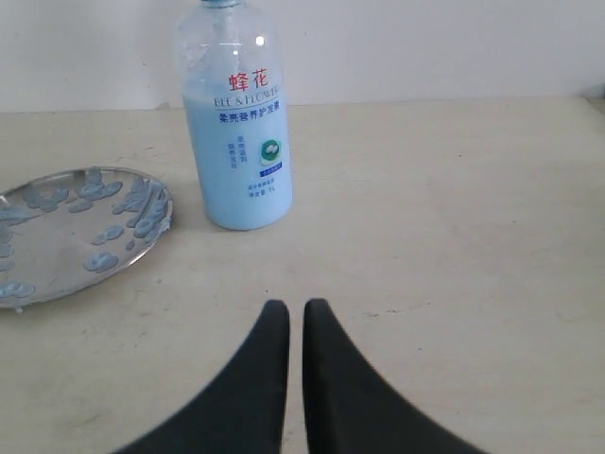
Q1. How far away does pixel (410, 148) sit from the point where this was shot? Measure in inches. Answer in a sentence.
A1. From the viewpoint of this photo, pixel (410, 148) is 21.9 in away.

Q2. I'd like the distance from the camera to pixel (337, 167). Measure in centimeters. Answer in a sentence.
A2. The distance from the camera to pixel (337, 167) is 53.0 cm.

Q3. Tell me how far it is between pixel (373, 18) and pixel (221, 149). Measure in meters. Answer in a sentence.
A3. Measured point to point, pixel (373, 18) and pixel (221, 149) are 0.339 m apart.

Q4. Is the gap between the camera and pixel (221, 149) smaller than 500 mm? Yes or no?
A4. yes

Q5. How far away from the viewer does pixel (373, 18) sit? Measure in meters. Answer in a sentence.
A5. From the viewpoint of this photo, pixel (373, 18) is 0.610 m away.

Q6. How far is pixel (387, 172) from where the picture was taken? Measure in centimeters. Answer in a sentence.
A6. In this image, the depth of pixel (387, 172) is roughly 51.4 cm.

